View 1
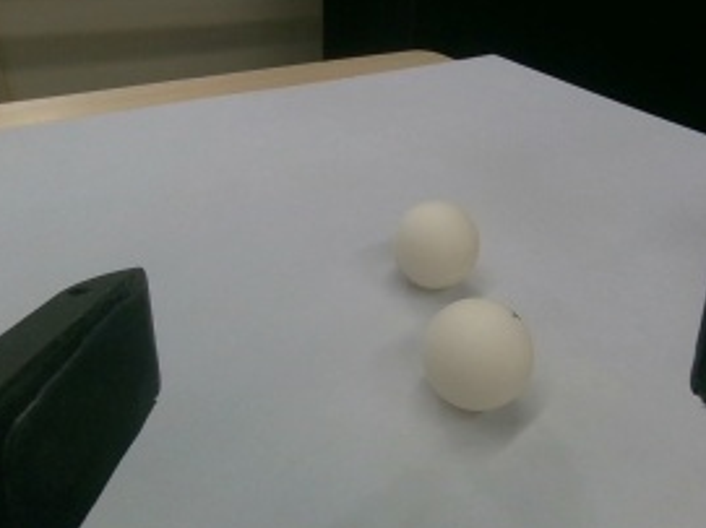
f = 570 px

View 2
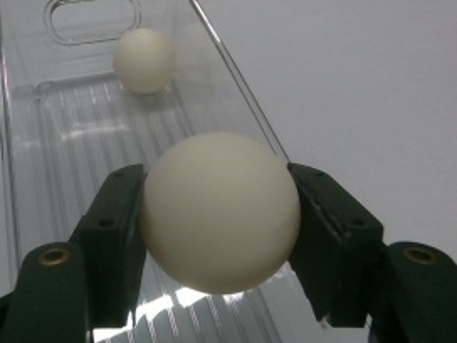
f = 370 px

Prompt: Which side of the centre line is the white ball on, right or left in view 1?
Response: Right.

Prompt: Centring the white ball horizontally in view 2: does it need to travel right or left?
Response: Right.

